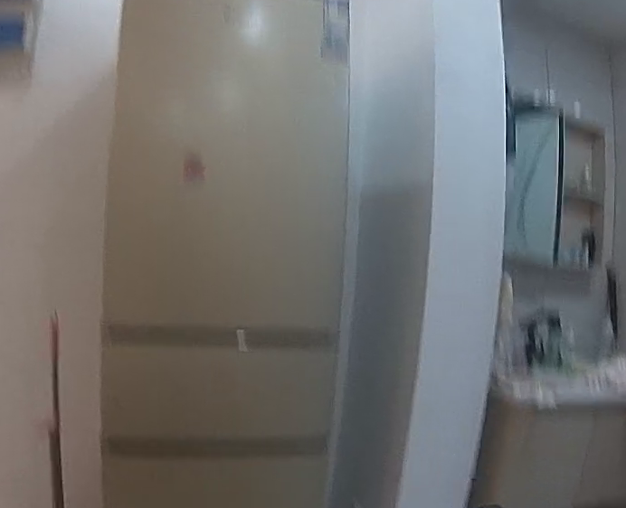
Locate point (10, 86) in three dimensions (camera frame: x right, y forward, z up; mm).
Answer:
(-886, 1464, 549)

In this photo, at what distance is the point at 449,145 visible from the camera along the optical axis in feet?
4.661

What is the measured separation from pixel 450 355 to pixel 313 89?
749mm

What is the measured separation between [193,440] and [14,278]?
2.529ft

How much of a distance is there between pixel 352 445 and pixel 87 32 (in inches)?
60.94

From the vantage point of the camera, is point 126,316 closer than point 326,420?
Yes

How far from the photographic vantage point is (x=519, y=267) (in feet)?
6.580

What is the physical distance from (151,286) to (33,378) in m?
0.659

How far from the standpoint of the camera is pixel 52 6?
1505mm

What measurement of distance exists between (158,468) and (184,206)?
0.569 m

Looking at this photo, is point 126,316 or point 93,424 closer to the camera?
point 126,316

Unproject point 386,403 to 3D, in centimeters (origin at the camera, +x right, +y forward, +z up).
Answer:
(21.4, 151.5, -41.2)

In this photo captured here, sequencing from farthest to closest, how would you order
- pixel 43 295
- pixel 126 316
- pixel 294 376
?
pixel 43 295 → pixel 294 376 → pixel 126 316

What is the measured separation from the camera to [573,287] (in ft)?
6.914

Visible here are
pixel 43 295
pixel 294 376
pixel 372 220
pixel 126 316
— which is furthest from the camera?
pixel 372 220

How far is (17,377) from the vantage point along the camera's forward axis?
143.8cm

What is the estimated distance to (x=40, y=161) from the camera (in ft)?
4.889

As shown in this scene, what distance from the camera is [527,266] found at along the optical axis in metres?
2.017

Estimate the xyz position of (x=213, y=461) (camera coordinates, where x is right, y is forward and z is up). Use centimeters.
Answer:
(-21.2, 114.3, -45.3)

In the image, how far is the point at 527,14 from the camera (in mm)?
2105

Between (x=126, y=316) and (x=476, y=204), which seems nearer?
(x=126, y=316)

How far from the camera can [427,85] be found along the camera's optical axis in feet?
4.752

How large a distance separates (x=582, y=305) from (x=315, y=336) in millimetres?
1442
